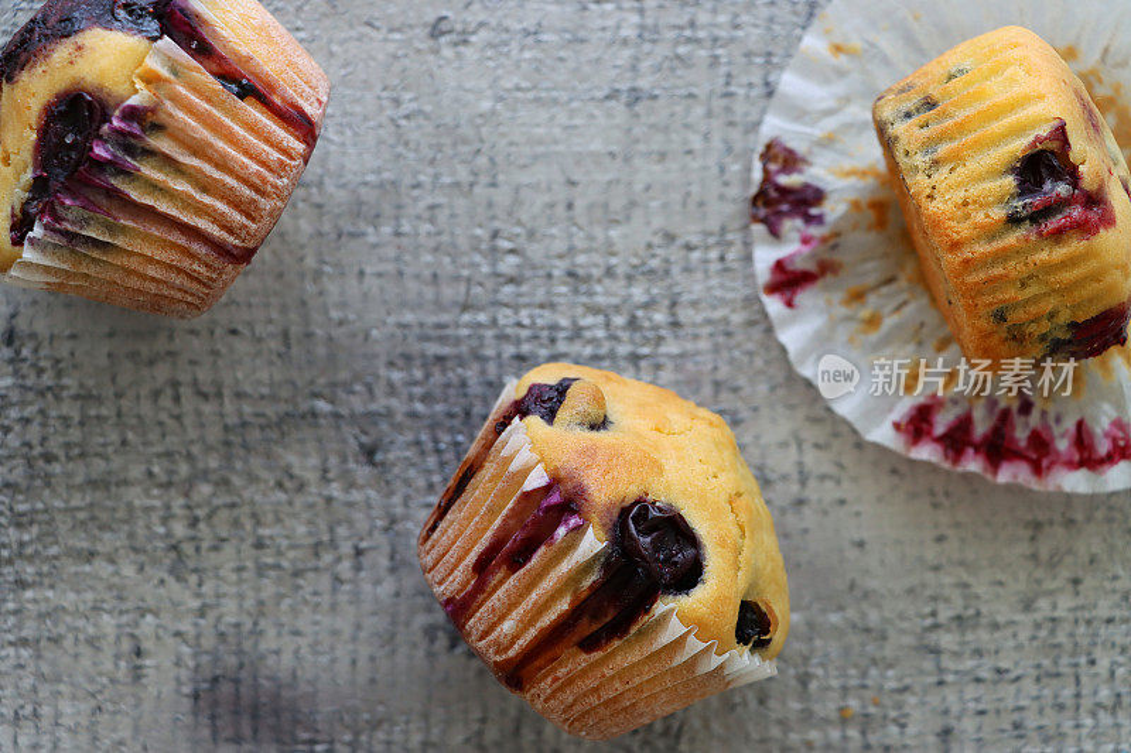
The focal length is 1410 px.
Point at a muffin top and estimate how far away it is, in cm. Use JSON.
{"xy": [665, 496], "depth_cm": 25.8}
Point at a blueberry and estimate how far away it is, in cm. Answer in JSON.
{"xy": [660, 546], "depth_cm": 25.4}
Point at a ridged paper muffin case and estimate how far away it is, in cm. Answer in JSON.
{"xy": [540, 589], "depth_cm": 25.4}
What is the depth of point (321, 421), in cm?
30.9
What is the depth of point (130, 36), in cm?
25.5
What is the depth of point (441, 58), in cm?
31.2
